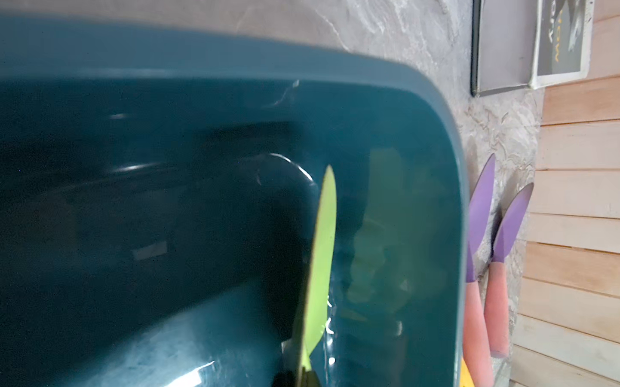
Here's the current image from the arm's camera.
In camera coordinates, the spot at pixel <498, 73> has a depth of 25.4 cm.
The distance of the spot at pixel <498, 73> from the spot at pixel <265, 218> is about 23.9 cm.
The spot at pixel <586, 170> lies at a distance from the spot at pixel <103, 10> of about 62.4 cm.
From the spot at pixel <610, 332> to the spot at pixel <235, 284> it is 65.4 cm.
